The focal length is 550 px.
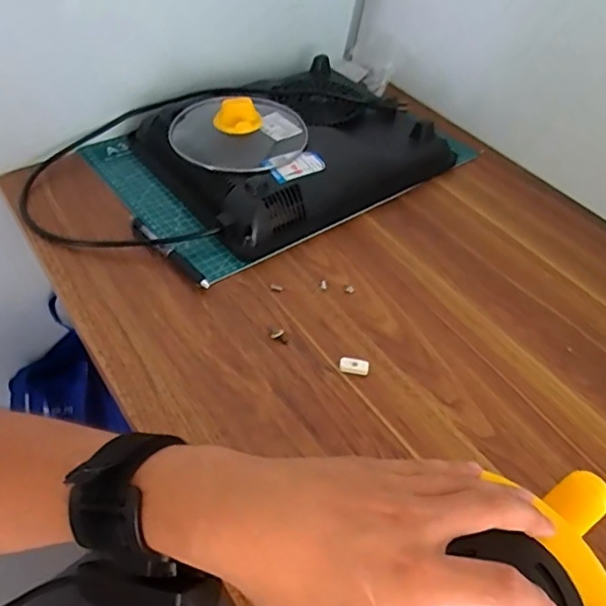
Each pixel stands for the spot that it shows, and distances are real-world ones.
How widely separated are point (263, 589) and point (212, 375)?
268 mm

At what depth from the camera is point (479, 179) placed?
2.401 ft

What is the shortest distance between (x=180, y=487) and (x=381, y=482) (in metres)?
0.096

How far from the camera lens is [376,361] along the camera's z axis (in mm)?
513

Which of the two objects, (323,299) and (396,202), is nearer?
(323,299)

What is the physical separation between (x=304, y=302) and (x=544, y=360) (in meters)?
0.240

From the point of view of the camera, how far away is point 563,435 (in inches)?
18.55

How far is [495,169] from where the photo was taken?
759 mm

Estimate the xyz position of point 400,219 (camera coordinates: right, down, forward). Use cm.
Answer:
(11.6, -9.8, 65.5)

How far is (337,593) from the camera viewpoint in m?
0.228

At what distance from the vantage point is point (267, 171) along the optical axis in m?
0.605

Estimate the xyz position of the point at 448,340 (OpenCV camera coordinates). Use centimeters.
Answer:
(14.2, 3.7, 54.0)

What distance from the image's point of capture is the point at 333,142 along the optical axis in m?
0.666

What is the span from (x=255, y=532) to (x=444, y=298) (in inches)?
15.78

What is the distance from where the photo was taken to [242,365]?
0.495m

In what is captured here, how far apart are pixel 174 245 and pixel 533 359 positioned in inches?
14.93

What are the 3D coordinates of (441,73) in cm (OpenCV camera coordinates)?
(20.9, -34.5, 83.2)

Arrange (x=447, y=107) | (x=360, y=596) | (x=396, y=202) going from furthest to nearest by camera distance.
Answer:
(x=447, y=107)
(x=396, y=202)
(x=360, y=596)

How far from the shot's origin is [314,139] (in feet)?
2.159

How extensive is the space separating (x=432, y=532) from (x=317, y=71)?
2.330 ft

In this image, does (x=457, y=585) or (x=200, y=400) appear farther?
(x=200, y=400)

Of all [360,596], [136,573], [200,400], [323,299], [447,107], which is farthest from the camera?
[447,107]

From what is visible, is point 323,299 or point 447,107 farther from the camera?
point 447,107
